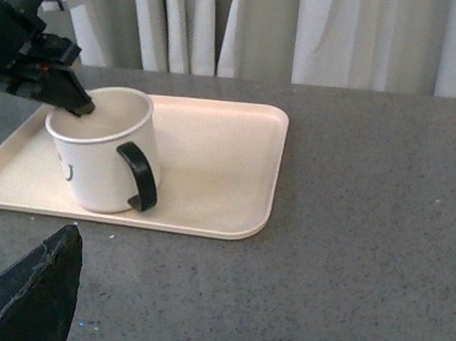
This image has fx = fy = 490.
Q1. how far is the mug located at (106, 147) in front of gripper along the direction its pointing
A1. approx. 27.1 centimeters

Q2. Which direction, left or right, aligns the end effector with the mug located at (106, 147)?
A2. left

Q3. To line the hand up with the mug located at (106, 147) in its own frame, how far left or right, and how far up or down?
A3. left by 12.5 centimeters, then down by 14.6 centimeters

